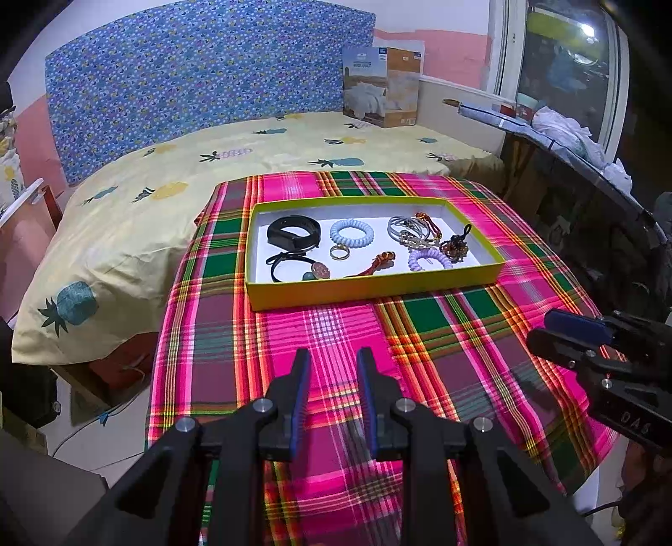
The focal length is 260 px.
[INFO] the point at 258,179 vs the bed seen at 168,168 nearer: point at 258,179
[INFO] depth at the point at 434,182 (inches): 18.7
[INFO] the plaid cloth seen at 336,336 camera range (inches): 8.4
